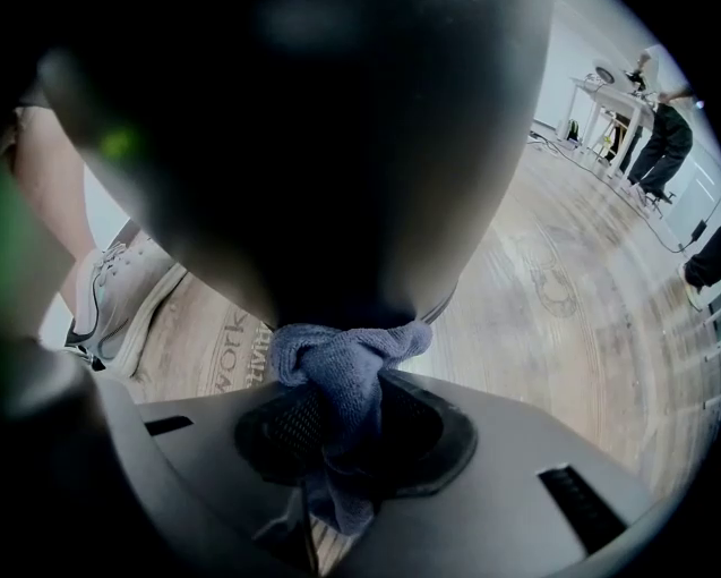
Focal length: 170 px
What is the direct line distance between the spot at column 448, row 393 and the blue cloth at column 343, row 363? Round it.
5 centimeters

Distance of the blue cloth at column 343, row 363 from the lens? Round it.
8 centimeters

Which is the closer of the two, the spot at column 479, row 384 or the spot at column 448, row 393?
The spot at column 448, row 393

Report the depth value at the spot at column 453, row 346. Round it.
11 centimeters

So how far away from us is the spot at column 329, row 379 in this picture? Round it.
7 centimeters

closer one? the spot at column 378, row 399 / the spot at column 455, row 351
The spot at column 378, row 399

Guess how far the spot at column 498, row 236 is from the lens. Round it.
16 centimeters

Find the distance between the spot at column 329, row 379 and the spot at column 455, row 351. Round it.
9 centimeters

